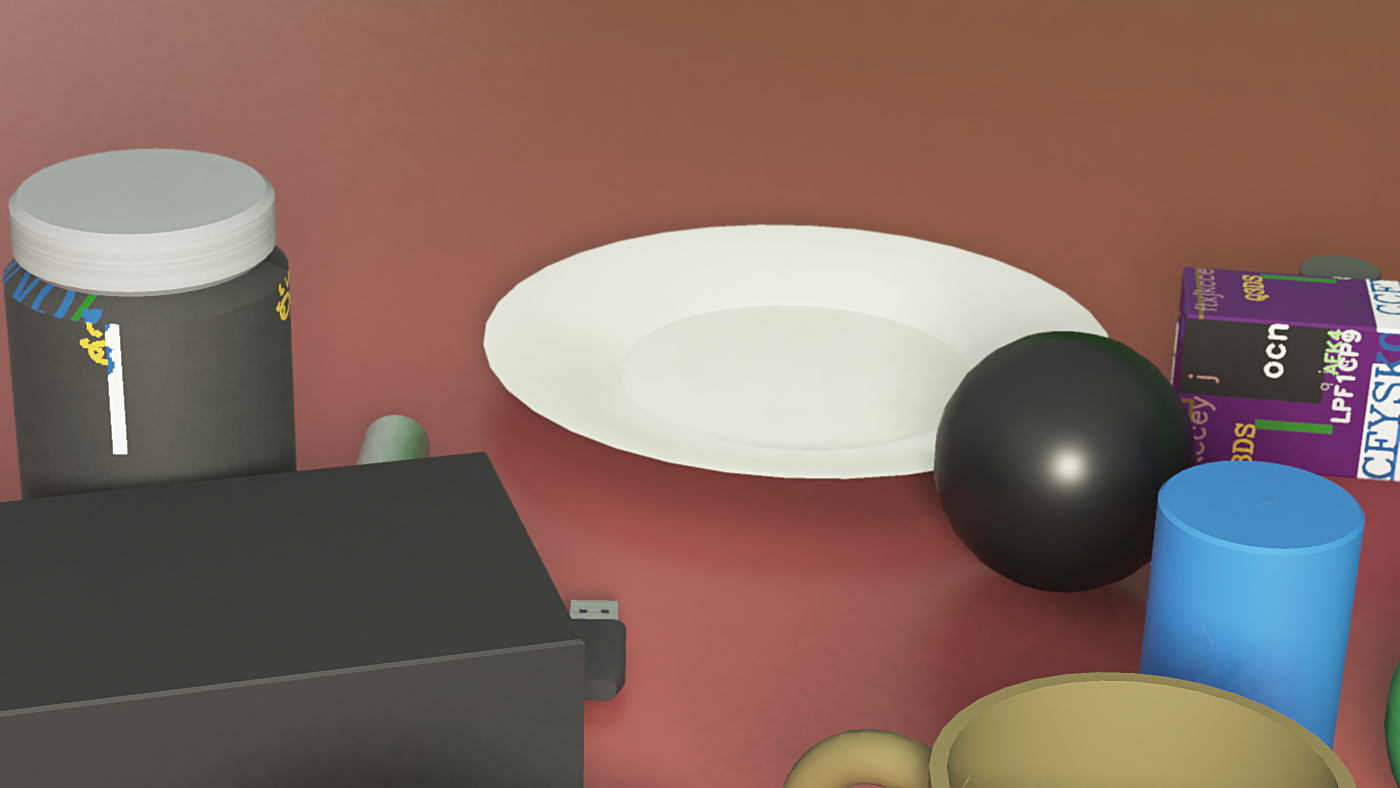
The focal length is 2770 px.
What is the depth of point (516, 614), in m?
0.575
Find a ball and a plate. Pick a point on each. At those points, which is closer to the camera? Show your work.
Ball: at (1060, 459), depth: about 66.8 cm
Plate: at (766, 345), depth: about 83.5 cm
Depths: 66.8 < 83.5
Closer: ball
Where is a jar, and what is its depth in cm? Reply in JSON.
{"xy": [147, 324], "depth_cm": 62.2}
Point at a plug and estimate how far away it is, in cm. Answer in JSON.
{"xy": [601, 647], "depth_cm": 65.9}
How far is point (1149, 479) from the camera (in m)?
0.672
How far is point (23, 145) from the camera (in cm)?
99.1
